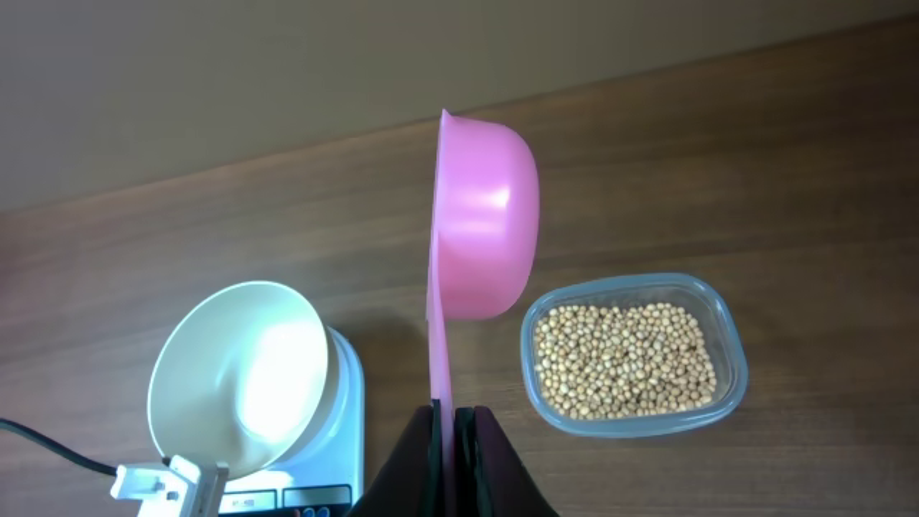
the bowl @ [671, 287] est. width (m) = 0.16
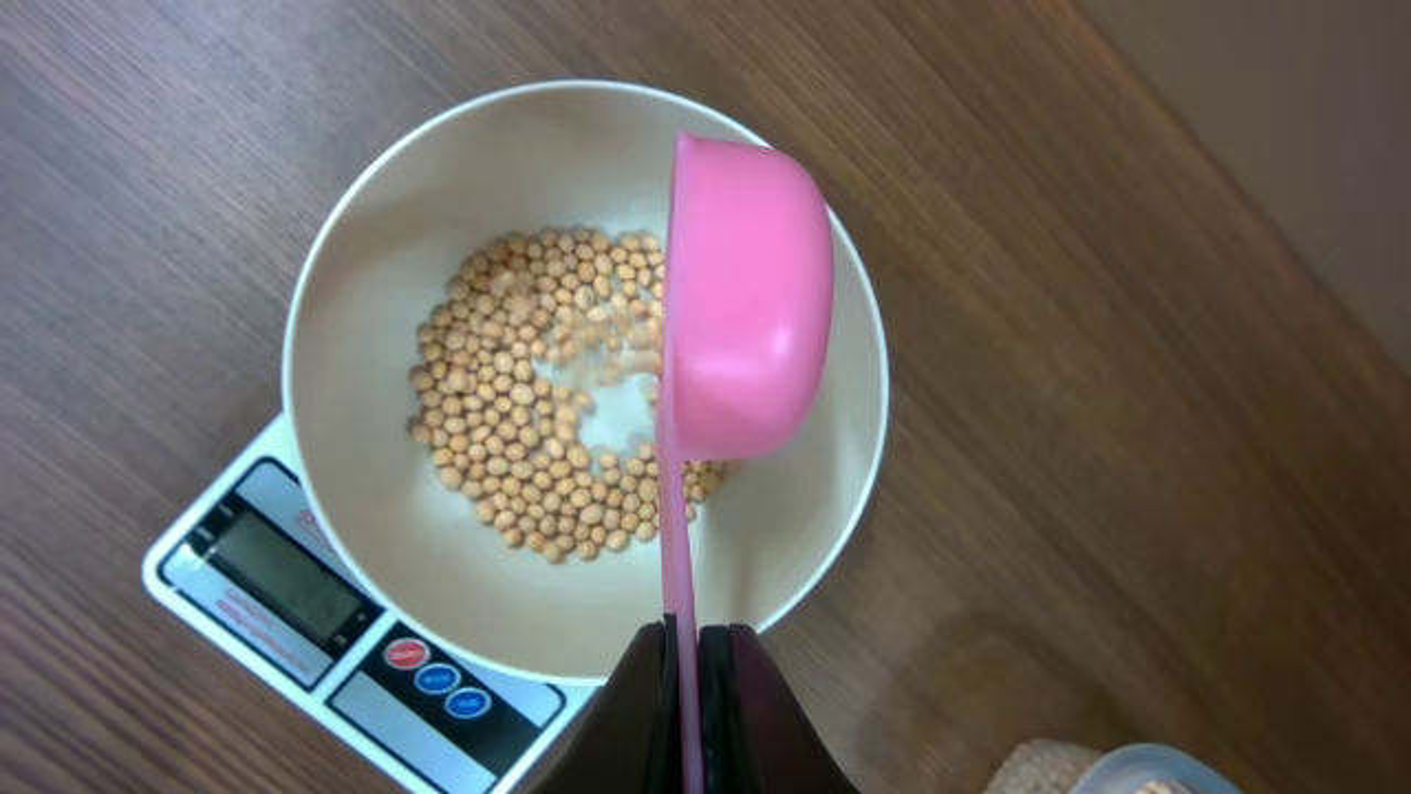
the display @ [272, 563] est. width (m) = 0.02
